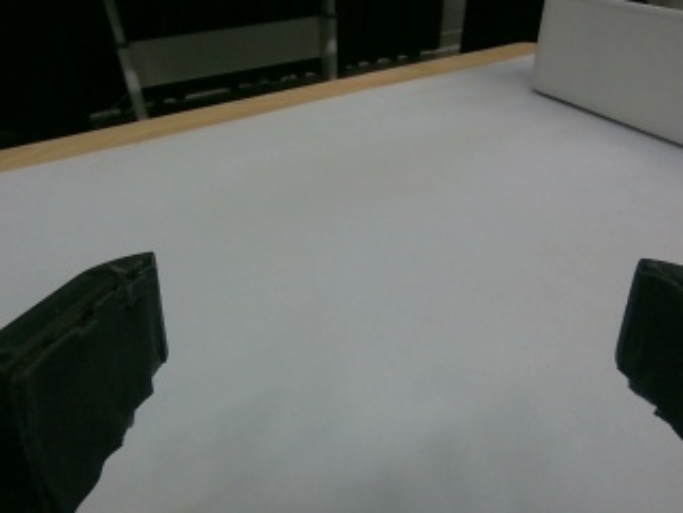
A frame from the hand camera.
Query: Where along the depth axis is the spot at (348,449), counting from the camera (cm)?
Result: Its depth is about 17.5 cm.
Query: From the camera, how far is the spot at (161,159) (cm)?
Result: It's 36.2 cm away.
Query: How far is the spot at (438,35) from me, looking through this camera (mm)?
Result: That's 2543 mm.
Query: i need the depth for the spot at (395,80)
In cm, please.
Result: Its depth is about 55.2 cm.
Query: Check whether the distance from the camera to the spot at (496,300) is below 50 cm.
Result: Yes.
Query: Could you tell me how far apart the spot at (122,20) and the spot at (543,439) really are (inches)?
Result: My estimate is 67.9 in.
